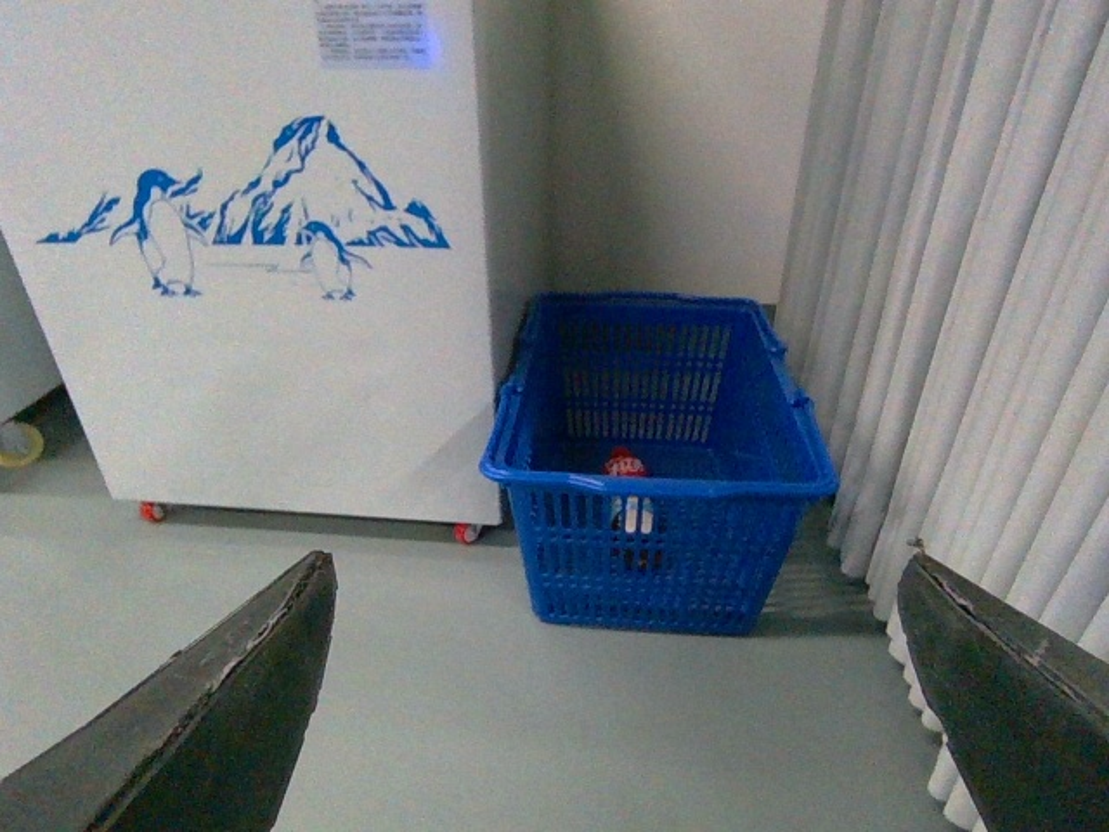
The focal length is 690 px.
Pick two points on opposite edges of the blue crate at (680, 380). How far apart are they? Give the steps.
Real size ≈ 33.6 cm
Edges: (486, 452), (834, 472)
Size in pixels = √((834 − 486)² + (472 − 452)²) = 349 px
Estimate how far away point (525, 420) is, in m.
0.813
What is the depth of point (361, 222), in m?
0.686
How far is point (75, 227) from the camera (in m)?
0.711
